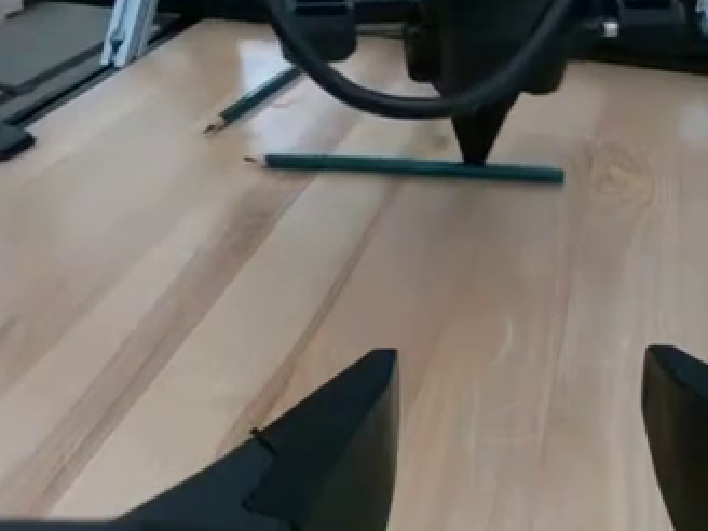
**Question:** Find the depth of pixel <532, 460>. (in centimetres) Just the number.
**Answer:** 22.2

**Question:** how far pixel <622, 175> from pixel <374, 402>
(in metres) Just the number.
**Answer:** 0.313

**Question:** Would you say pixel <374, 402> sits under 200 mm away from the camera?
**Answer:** Yes

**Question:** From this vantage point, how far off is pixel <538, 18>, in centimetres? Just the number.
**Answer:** 24.7

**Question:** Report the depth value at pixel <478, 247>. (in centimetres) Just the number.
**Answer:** 31.4

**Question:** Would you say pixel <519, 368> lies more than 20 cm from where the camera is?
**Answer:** Yes

